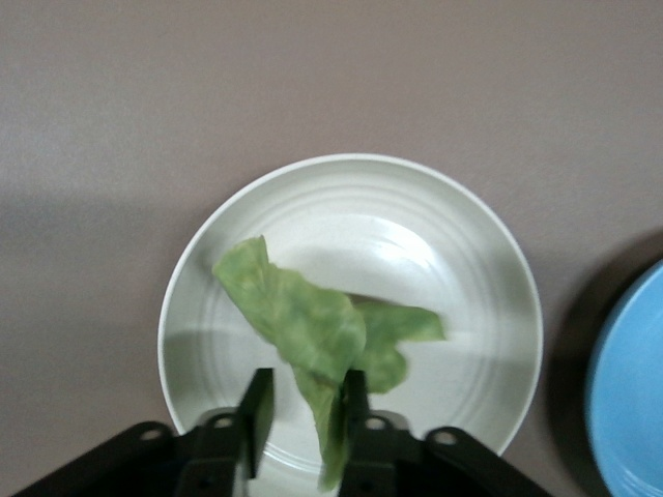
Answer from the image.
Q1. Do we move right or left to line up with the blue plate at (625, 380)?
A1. right

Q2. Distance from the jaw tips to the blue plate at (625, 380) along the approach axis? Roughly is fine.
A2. approximately 0.06 m

